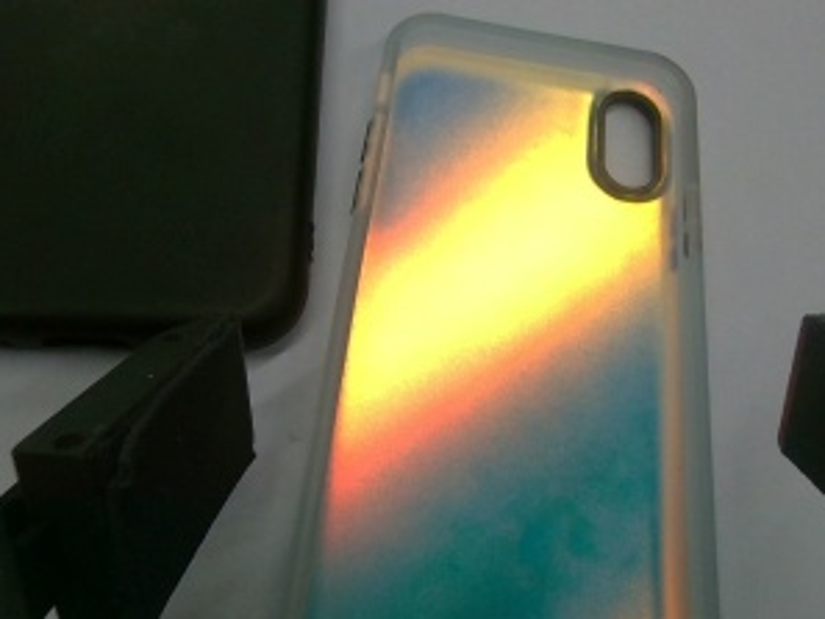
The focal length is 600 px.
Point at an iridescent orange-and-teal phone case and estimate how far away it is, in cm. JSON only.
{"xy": [518, 417], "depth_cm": 12.0}
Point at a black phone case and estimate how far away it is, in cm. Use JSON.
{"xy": [101, 154], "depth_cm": 11.7}
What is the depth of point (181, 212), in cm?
11.6
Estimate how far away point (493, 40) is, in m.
0.154
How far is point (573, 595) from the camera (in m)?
0.109
